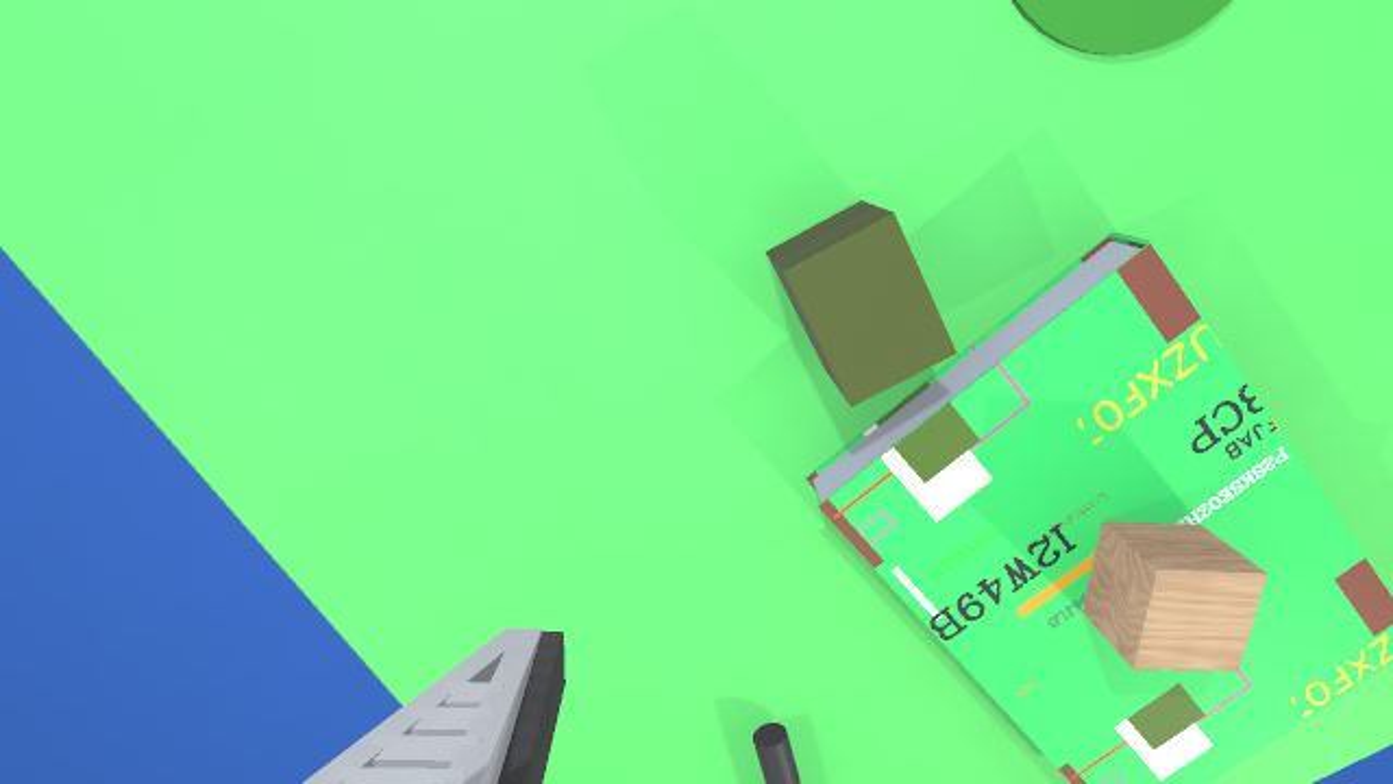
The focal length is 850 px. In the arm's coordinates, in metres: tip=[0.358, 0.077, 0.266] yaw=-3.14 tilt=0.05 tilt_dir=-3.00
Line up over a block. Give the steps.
Block: pixel (863, 301)
Going straight down, the gripper lands at: (748, 280)
Error right in the picture ≈ 0.030 m
Error up in the picture ≈ 0.001 m
Picture right, in the arm's axes = (cos(yaw), sin(yaw)) = (cos(-3.14), sin(-3.14)) = (-1.000, -0.002)
Picture up, in the arm's axes = (-sin(yaw), cos(yaw)) = (0.002, -1.000)
Move = error right × picture right + error up × picture up = 0.030 × (-1.000, -0.002) + 0.001 × (0.002, -1.000) = (-0.030, -0.001) m
New position = tip + move = (0.358, 0.077) + (-0.030, -0.001) = (0.328, 0.076) m
Distance to move = √((-0.030)² + (-0.001)²) = 0.030 m
Already lined up (within 0.02 m)? 0.030 ≥ 0.02, so no
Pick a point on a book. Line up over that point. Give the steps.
Book: pixel (1074, 456)
Going straight down, the gripper lands at: (748, 280)
Error right in the picture ≈ 0.113 m
Error up in the picture ≈ -0.055 m
Picture right, in the arm's axes = (cos(yaw), sin(yaw)) = (cos(-3.14), sin(-3.14)) = (-1.000, -0.002)
Picture up, in the arm's axes = (-sin(yaw), cos(yaw)) = (0.002, -1.000)
Move = error right × picture right + error up × picture up = 0.113 × (-1.000, -0.002) + (-0.055) × (0.002, -1.000) = (-0.113, 0.055) m
New position = tip + move = (0.358, 0.077) + (-0.113, 0.055) = (0.245, 0.132) m
Distance to move = √((-0.113)² + 0.055²) = 0.126 m
Already lined up (within 0.02 m)? 0.126 ≥ 0.02, so no
